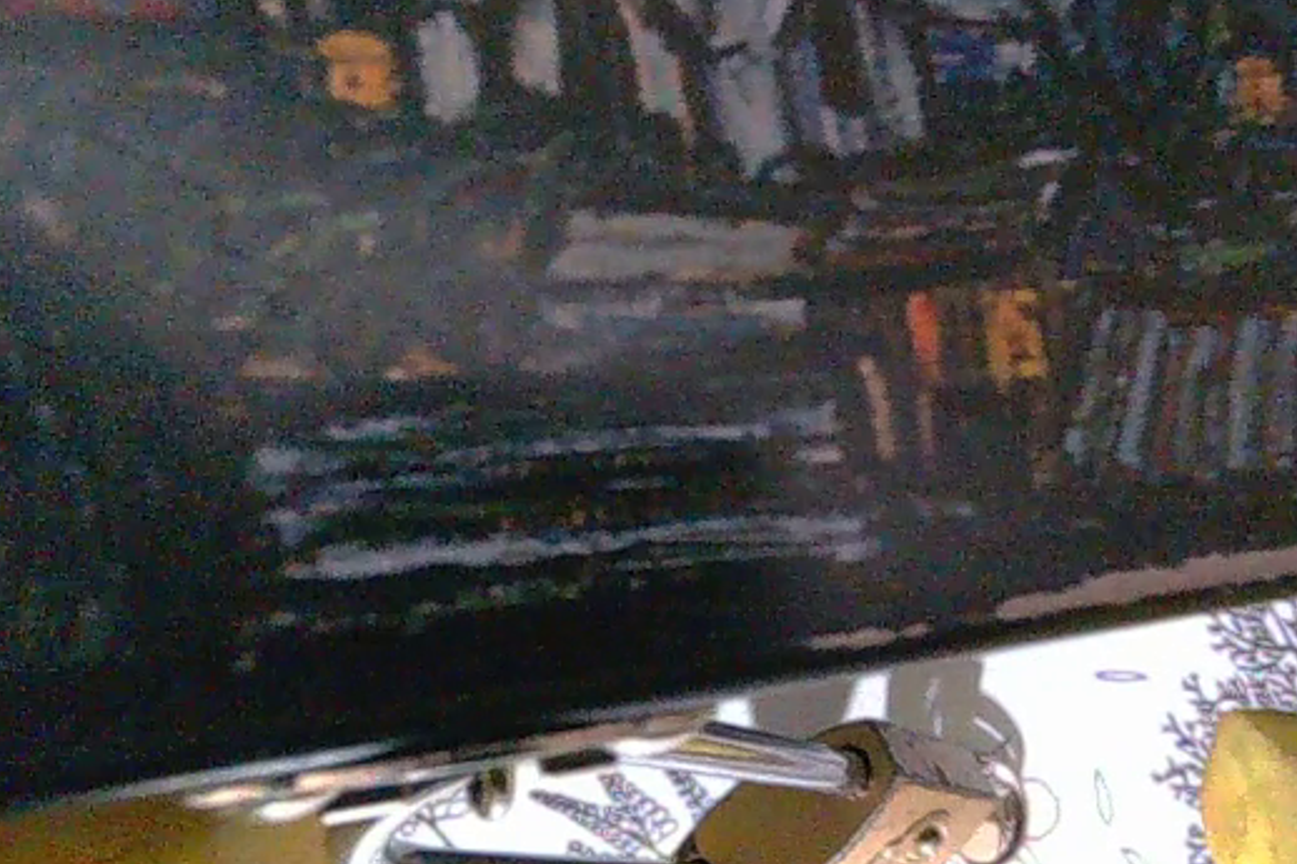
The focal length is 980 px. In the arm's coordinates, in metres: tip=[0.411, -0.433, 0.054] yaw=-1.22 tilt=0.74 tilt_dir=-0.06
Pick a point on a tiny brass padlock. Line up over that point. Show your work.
Tiny brass padlock: pixel (802, 862)
Going straight down, the gripper lands at: (696, 735)
Error right in the image ≈ 0.005 m
Error up in the image ≈ -0.010 m
Image right, in the arm's axes = (cos(yaw), sin(yaw)) = (cos(-1.22), sin(-1.22)) = (0.344, -0.939)
Image up, in the arm's axes = (-sin(yaw), cos(yaw)) = (0.939, 0.344)
Move = error right * image right + error up * image up = 0.005 * (0.344, -0.939) + (-0.010) * (0.939, 0.344) = (-0.008, -0.008) m
New position = tip + move = (0.411, -0.433) + (-0.008, -0.008) = (0.403, -0.441) m
Length of the move = sqrt((-0.008)^2 + (-0.008)^2) = 0.011 m
Lined up to begin with (within 0.02 m)? 0.011 < 0.02, so yes
